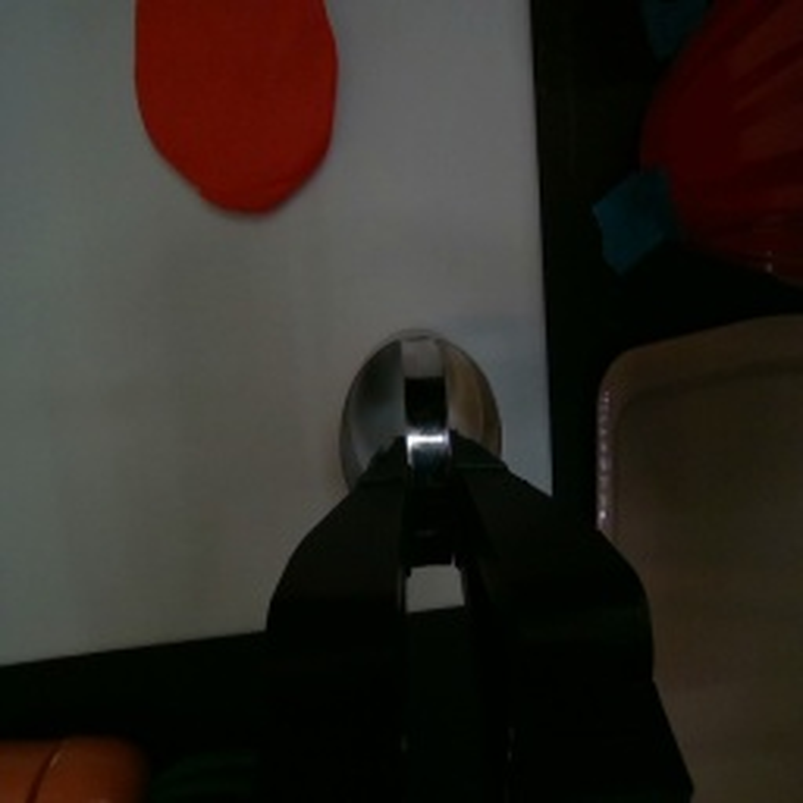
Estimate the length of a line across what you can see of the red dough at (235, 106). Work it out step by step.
True size ~ 7.2 cm
Opposite edges: (142, 106), (334, 106)
Size in pixels = 334 - 142 = 192 px
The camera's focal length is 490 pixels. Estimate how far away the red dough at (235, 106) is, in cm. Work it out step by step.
Distance from the camera = focal length * true size / size in pixels = 490 * 7.2 / 192 = 18.4 cm
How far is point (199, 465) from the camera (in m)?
0.195
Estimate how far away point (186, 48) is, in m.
0.178
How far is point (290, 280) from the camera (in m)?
0.190
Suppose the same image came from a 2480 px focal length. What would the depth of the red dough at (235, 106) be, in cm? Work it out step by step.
Distance from the camera = focal length * true size / size in pixels = 2480 * 7.2 / 192 = 93.0 cm
